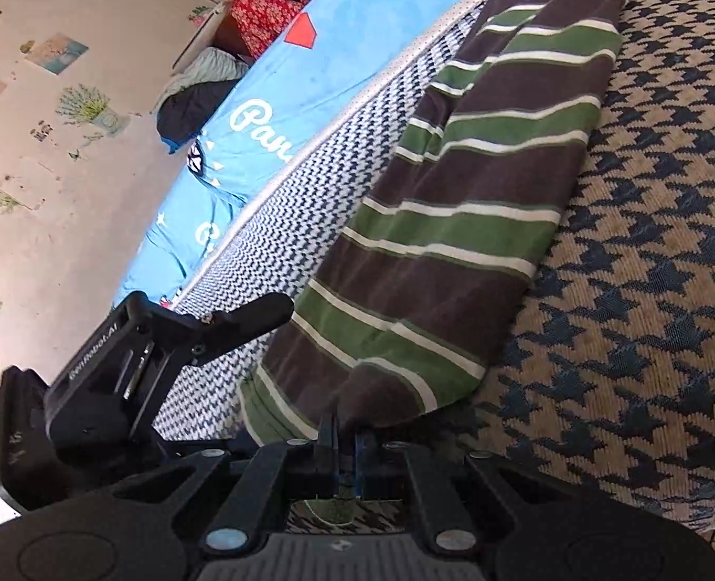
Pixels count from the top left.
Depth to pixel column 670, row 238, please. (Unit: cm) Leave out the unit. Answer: 11.3
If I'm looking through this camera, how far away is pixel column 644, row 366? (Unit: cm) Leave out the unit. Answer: 10.8
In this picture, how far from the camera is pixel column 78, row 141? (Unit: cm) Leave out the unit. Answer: 148.2
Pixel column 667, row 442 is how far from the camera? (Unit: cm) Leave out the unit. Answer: 9.7
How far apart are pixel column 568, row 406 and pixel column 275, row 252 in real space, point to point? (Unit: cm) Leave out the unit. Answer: 41.6
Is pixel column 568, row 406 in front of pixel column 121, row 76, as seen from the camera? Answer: yes
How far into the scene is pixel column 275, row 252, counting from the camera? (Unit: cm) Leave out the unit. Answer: 48.9
